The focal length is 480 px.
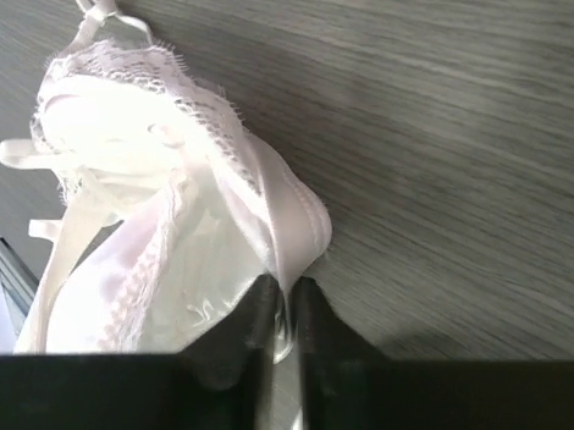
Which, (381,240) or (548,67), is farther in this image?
(381,240)

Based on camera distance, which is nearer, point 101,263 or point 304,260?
point 304,260

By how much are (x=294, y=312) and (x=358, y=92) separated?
7.3 centimetres

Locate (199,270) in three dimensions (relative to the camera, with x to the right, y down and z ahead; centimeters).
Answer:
(-3.0, 1.9, 16.2)

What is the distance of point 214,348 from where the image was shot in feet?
0.28

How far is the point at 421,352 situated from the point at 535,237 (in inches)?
2.44

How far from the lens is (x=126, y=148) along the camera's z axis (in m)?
0.18

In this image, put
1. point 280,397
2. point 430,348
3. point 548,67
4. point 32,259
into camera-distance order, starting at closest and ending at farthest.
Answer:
1. point 548,67
2. point 430,348
3. point 280,397
4. point 32,259

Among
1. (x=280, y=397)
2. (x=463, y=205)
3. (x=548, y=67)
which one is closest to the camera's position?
(x=548, y=67)

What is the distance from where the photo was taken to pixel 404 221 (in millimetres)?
157

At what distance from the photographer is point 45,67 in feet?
1.08

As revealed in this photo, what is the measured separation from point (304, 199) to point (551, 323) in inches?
3.10

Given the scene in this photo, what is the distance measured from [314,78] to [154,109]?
0.06m

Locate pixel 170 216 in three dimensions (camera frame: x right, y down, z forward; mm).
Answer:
(-38, 1, 156)

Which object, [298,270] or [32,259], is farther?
[32,259]

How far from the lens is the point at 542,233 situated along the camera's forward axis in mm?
126

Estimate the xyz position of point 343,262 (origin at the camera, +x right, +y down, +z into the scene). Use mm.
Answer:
(22, 18, 182)

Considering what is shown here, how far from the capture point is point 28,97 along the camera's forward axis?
372 millimetres

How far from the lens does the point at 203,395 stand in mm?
45

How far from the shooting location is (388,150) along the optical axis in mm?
153

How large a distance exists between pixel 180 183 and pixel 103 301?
0.05 m

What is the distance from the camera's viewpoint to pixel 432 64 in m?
0.13

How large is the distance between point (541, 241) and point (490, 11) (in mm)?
61
